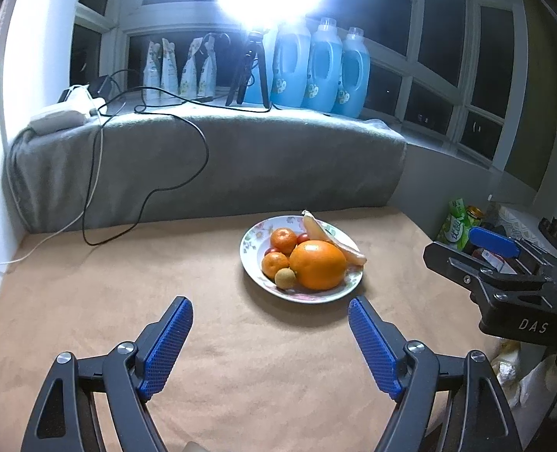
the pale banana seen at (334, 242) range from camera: 0.322 m.
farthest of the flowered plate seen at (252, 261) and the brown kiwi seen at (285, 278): The flowered plate.
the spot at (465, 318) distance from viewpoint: 0.287 m.
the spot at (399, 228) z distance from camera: 0.480 m.
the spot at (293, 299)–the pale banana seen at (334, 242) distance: 0.102 m.
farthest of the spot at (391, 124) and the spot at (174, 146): The spot at (391, 124).
